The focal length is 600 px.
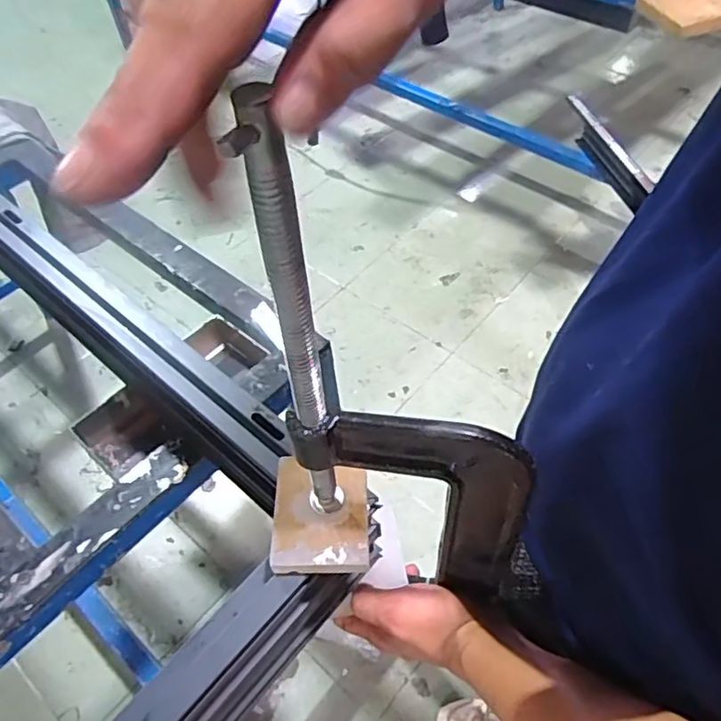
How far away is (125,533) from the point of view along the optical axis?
544mm

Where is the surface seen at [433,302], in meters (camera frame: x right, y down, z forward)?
(0.211, -0.169, 1.740)

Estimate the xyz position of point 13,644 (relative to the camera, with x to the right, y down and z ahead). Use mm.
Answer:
(-289, 237, 499)

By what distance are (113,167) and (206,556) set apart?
133.1cm

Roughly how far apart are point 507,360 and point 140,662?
3.582 feet

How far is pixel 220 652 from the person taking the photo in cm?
36.5

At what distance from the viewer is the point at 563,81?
99.11 inches

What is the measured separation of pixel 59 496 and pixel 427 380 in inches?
37.28

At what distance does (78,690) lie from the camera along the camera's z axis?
117.6 cm

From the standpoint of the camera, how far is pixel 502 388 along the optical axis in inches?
60.39

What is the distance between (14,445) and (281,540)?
1.384m

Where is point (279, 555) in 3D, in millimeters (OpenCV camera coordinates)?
(-51, 122, 372)

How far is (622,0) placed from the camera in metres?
1.187

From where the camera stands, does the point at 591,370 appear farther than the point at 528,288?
No

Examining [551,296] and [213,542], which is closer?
[213,542]

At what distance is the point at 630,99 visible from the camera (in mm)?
2230

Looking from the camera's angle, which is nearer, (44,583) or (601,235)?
(44,583)

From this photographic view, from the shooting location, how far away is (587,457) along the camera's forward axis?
289mm

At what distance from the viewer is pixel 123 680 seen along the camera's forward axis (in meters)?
1.179

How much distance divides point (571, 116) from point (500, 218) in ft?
1.607

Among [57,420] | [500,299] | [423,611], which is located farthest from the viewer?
[500,299]

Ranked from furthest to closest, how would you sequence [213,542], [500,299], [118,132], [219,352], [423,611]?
[500,299] > [213,542] > [219,352] > [423,611] > [118,132]

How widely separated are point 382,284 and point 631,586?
1515 mm
